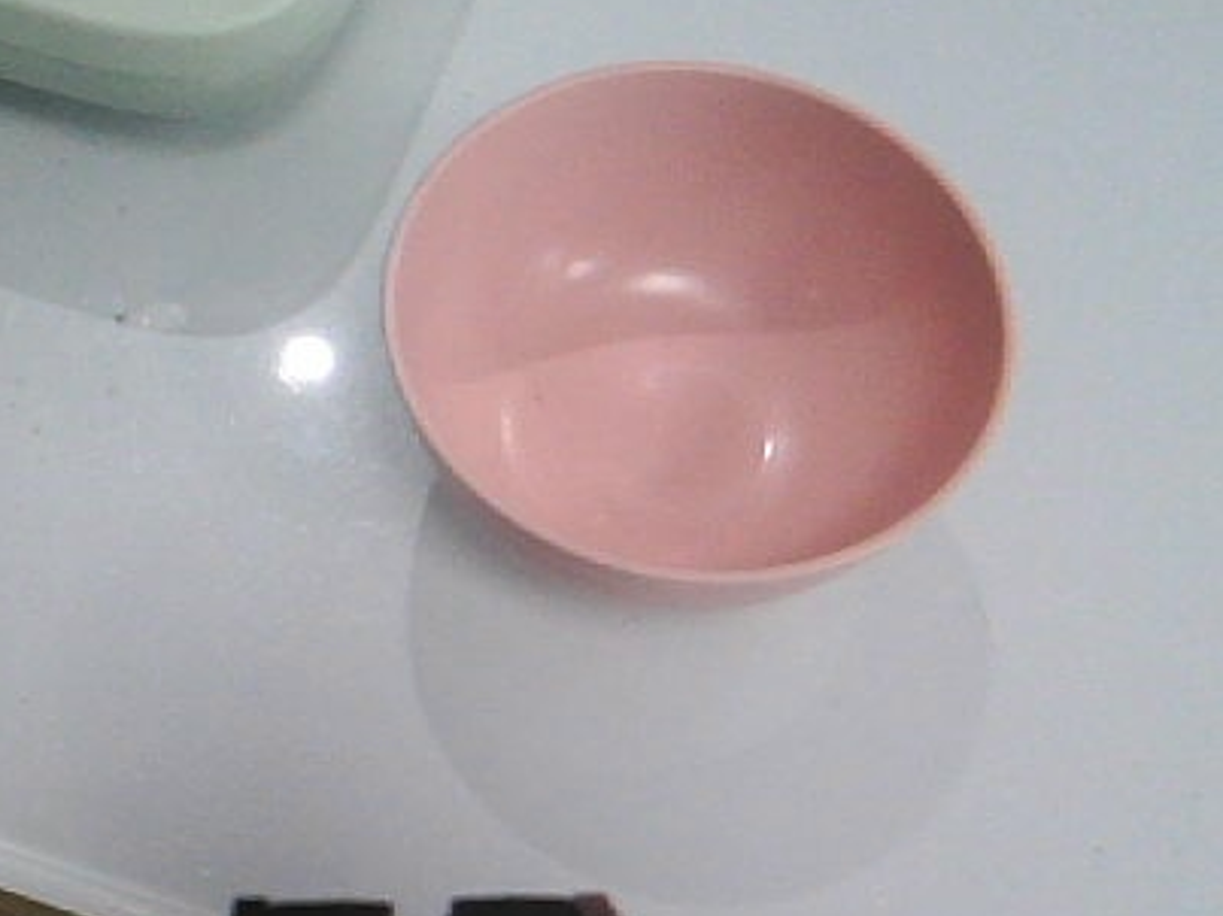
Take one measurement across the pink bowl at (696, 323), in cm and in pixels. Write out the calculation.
True size: about 13.3 cm
Edges: (388, 267), (1003, 378)
Size in pixels = sqrt((1003 - 388)^2 + (378 - 267)^2) = 625 px
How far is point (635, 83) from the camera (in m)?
0.364
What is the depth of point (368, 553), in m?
0.367
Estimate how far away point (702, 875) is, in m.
0.333
